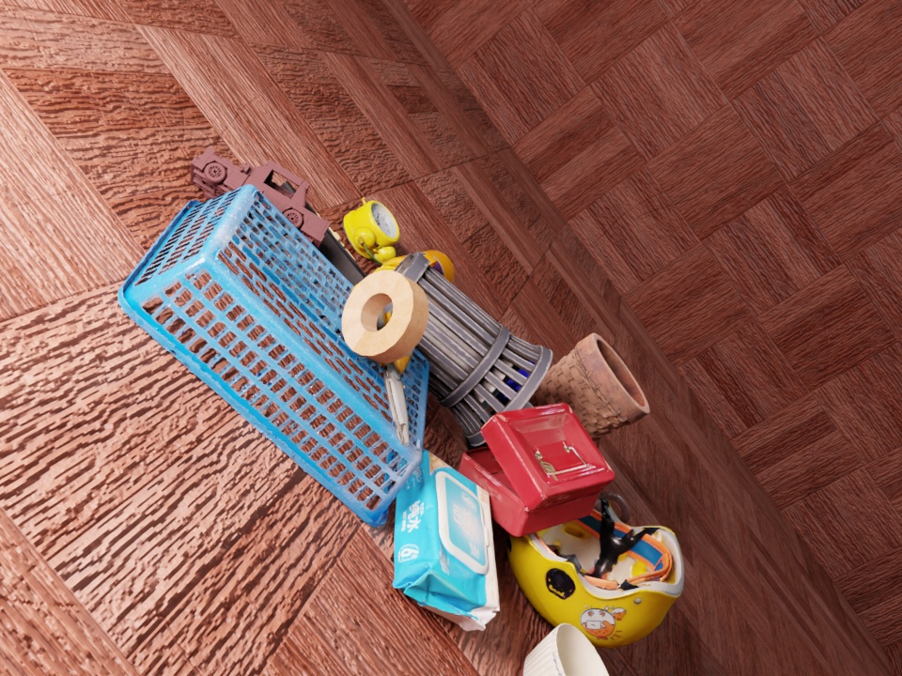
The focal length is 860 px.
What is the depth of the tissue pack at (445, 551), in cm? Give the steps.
Opposite edges: (444, 461), (444, 618)
Physical size ~ 17.3 cm
Apparent size = 618 - 461 = 157 px
Distance = focal length * physical size / apparent size = 860 * 17.3 / 157 = 94.8 cm
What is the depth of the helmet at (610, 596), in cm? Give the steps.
Opposite edges: (510, 568), (683, 568)
Physical size ~ 22.2 cm
Apparent size = 683 - 510 = 173 px
Distance = focal length * physical size / apparent size = 860 * 22.2 / 173 = 110.4 cm
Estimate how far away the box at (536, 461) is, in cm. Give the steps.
Opposite edges: (498, 413), (570, 520)
Physical size ~ 16.1 cm
Apparent size = sqrt((570 - 498)**2 + (520 - 413)**2) = 129 px
Distance = focal length * physical size / apparent size = 860 * 16.1 / 129 = 107.3 cm
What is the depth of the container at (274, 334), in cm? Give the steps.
Opposite edges: (166, 228), (422, 454)
Physical size ~ 37.1 cm
Apparent size = sqrt((422 - 166)**2 + (454 - 228)**2) = 341 px
Distance = focal length * physical size / apparent size = 860 * 37.1 / 341 = 93.6 cm
